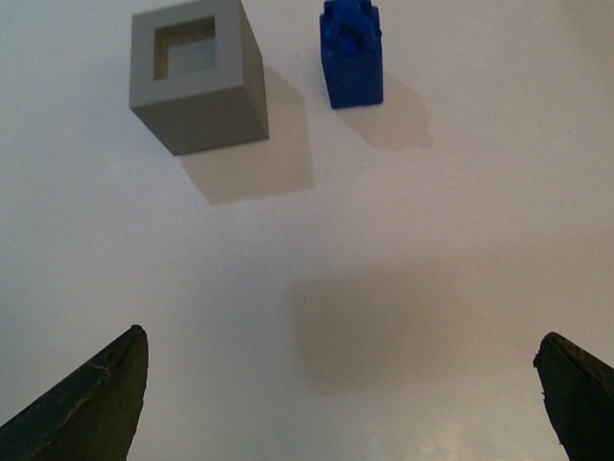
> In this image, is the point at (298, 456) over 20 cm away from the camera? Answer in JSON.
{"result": true}
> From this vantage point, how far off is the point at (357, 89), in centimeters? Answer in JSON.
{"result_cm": 38.1}
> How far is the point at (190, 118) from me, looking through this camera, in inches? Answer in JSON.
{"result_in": 14.4}
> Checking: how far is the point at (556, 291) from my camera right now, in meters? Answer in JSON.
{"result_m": 0.324}
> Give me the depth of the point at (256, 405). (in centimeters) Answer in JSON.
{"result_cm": 32.9}
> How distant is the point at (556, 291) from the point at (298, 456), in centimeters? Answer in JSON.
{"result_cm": 20.9}
